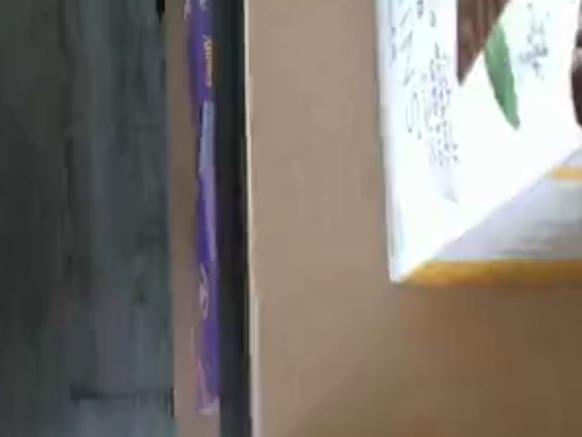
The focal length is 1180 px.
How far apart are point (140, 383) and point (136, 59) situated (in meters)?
0.279

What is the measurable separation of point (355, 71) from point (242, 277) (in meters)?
0.053

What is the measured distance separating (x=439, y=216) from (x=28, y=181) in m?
0.816

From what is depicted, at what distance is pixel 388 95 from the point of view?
25.5 cm

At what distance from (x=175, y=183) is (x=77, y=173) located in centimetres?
11.1

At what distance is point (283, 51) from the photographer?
0.264 meters

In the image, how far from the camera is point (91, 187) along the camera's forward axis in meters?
0.995

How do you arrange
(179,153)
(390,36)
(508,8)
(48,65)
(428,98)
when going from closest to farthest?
(508,8), (428,98), (390,36), (179,153), (48,65)

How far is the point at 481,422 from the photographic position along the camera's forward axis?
0.830 ft

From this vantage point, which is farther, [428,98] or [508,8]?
[428,98]

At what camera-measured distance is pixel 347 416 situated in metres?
0.249

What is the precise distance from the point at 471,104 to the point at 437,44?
0.83 inches

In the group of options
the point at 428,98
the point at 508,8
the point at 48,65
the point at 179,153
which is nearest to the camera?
the point at 508,8

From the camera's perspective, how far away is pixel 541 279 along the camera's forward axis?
25.6 cm

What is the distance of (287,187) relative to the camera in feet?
0.846

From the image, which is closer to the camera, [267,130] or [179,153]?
[267,130]

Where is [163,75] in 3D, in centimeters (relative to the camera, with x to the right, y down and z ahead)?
(-11.0, -12.3, 102.5)

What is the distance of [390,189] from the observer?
0.835 feet

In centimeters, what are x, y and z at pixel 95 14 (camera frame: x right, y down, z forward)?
(-16.9, -17.6, 102.8)

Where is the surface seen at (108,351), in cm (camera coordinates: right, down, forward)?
(-15.1, 11.0, 96.6)

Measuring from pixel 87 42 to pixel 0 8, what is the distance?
0.260 ft

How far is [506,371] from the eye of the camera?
0.840ft

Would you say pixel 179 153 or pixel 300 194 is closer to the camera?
pixel 300 194
